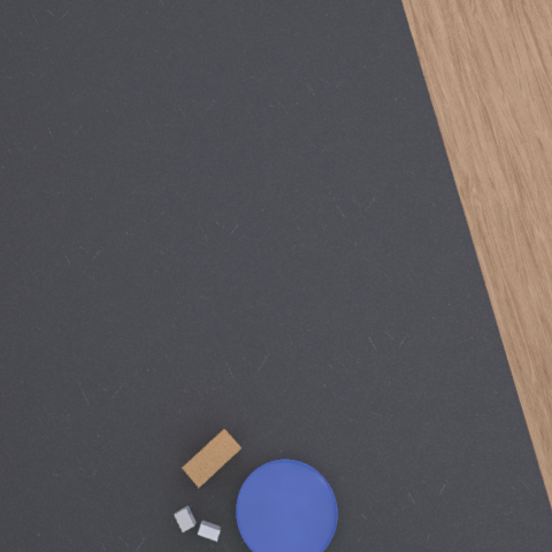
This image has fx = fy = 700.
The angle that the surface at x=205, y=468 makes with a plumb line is 90 degrees.
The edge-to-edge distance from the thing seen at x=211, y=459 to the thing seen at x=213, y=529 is 4 cm.
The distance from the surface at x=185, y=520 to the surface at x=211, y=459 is 8 cm.
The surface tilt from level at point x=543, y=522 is 0 degrees.
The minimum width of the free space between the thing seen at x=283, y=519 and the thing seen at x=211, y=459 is 3 cm.
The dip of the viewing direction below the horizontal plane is 74 degrees.
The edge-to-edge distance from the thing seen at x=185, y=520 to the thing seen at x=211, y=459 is 3 cm.
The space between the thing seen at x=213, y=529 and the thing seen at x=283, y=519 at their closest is 2 cm.
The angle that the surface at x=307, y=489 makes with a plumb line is 90 degrees.
